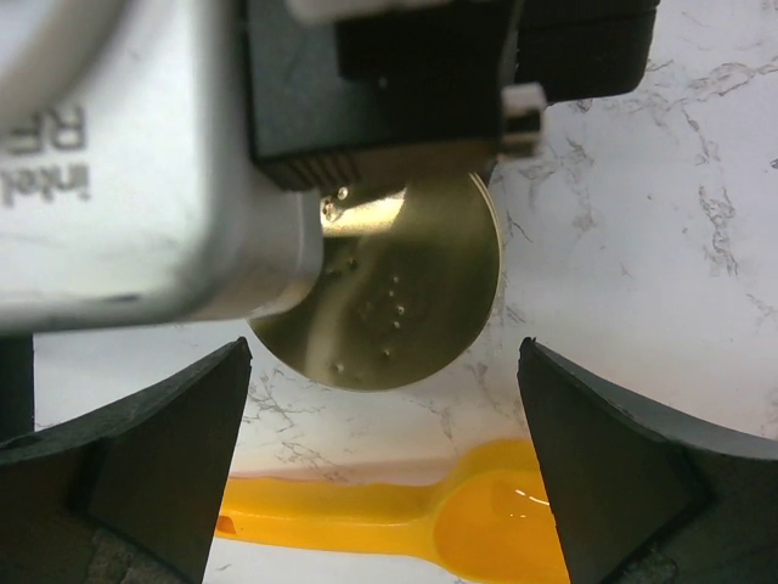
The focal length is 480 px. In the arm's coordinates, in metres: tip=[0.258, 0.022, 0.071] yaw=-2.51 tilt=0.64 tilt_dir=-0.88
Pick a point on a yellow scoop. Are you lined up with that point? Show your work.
Yellow scoop: at (481, 523)
Where the gripper would land if it went straight down: (380, 359)
Gap right in the image ≈ 0.042 m
Gap up in the image ≈ -0.092 m
Image right, in the arm's axes = (cos(yaw), sin(yaw)) = (cos(-2.51), sin(-2.51)) = (-0.807, -0.590)
Image up, in the arm's axes = (-sin(yaw), cos(yaw)) = (0.590, -0.807)
Move = gap right × image right + gap up × image up = 0.042 × (-0.807, -0.590) + (-0.092) × (0.590, -0.807) = (-0.088, 0.049) m
Goal = tip + move = (0.258, 0.022) + (-0.088, 0.049) = (0.170, 0.071) m
Length of the move = √((-0.088)² + 0.049²) = 0.101 m
Lined up (within 0.02 m)? 0.101 ≥ 0.02, so no
